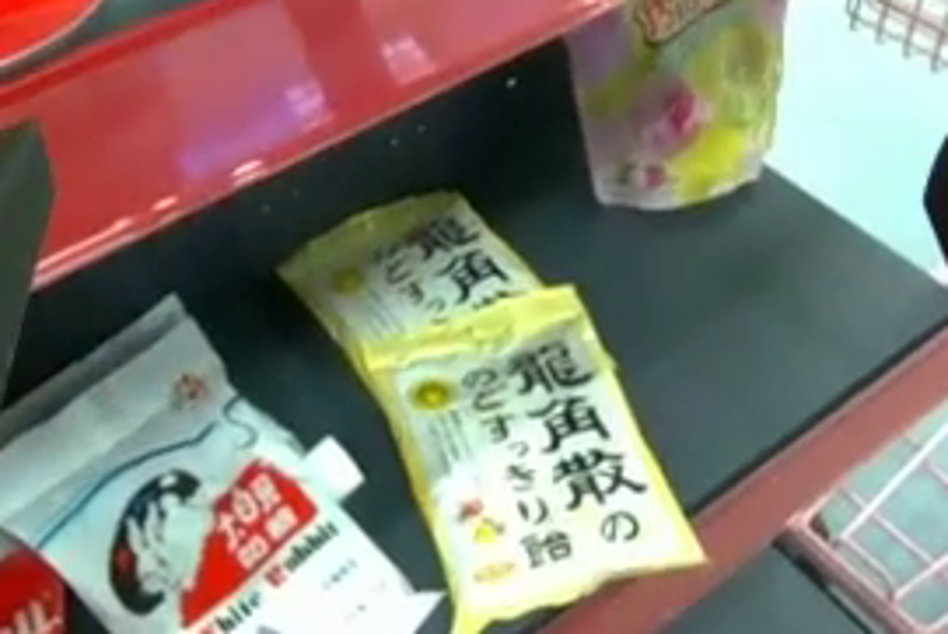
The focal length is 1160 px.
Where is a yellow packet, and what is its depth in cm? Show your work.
Location: (540, 485)
Endpoints: (418, 494), (636, 418)
Apparent span = √((636 - 418)² + (494 - 418)²) = 231 px
True span ≈ 12.6 cm
Distance from the camera = focal length × true span / apparent span = 1160 × 12.6 / 231 = 63.3 cm
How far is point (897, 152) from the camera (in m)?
1.444
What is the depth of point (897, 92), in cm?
151.8
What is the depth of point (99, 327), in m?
0.697
